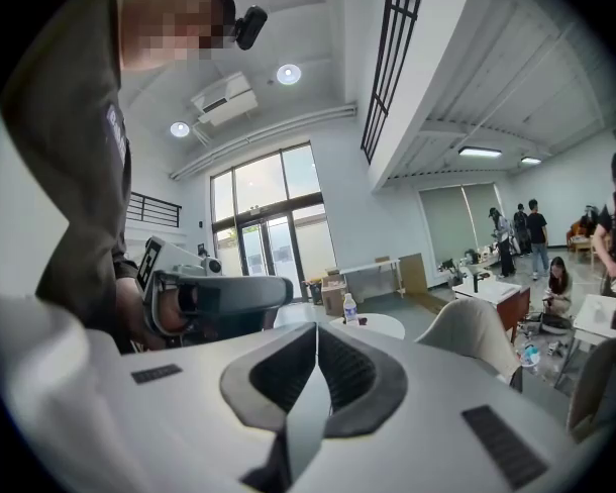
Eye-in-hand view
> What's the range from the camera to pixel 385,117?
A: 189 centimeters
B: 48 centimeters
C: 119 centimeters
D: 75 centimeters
A
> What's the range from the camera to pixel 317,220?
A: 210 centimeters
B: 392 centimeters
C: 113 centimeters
B
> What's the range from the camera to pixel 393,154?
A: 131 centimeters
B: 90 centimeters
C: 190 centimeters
C
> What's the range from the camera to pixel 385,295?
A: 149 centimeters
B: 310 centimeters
B
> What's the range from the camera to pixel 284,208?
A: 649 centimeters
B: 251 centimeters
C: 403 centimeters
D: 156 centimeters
C
